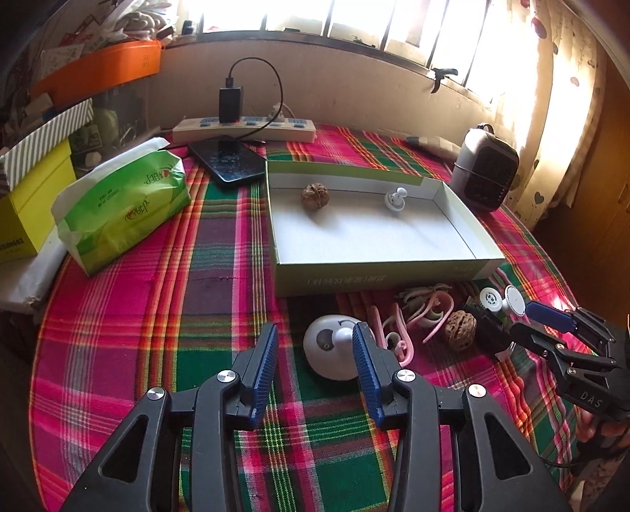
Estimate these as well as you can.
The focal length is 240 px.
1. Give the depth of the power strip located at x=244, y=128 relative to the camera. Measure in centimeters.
roughly 34.3 centimeters
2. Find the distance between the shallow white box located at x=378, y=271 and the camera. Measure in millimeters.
roughly 168 millimeters
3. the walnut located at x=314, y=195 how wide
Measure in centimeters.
roughly 2.9 centimeters
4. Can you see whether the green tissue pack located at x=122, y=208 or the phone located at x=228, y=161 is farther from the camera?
the phone
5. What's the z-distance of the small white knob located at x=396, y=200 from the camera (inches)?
roughly 10.2 inches
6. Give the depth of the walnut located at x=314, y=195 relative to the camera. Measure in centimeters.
roughly 22.8 centimeters
